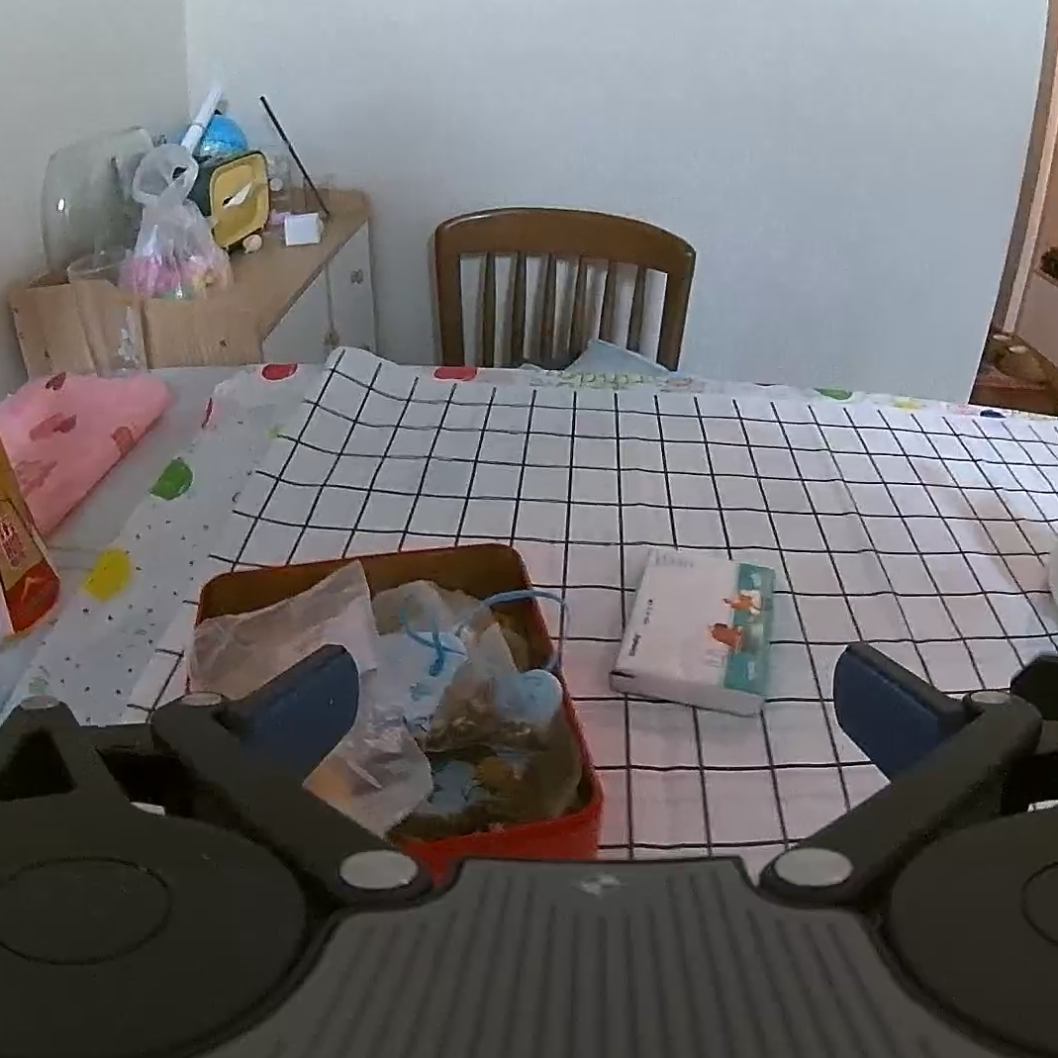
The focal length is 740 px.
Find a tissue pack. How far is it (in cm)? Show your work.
Position in the image: (699, 636)
Edge pixels: (628, 617), (770, 645)
Size in pixels = √((770 - 628)² + (645 - 617)²) = 145 px
Physical size ≈ 8.5 cm
Depth = focal length × physical size / size in pixels = 740 × 8.5 / 145 = 43.4 cm
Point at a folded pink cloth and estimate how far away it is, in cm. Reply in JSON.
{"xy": [60, 448], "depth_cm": 54.2}
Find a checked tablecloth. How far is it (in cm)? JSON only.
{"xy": [704, 468], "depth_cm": 60.9}
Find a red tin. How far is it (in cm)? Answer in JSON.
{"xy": [506, 824], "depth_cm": 27.6}
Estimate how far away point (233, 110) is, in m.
1.112
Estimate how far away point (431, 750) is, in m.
0.290
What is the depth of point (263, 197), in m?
1.034
